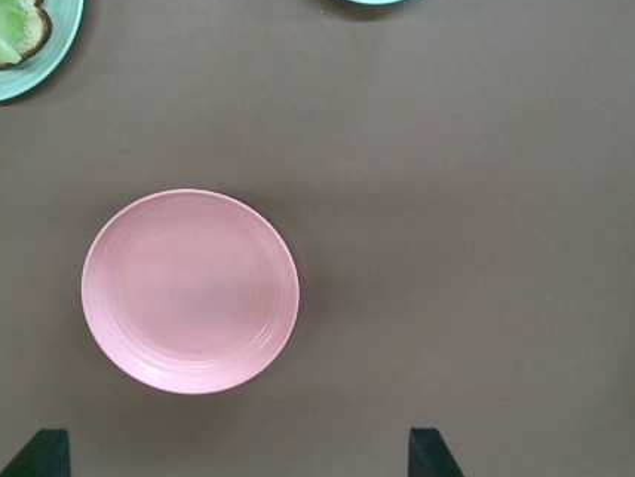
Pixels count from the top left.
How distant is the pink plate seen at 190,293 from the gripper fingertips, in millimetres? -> That's about 390 mm.
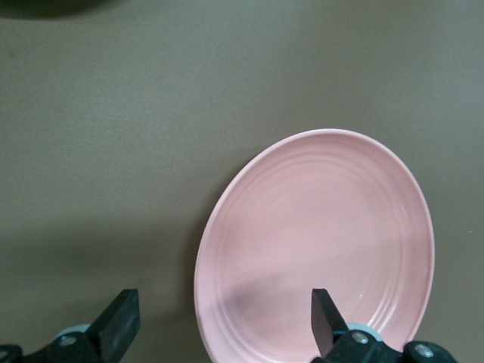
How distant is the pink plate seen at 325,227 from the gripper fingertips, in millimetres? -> That's about 101 mm.
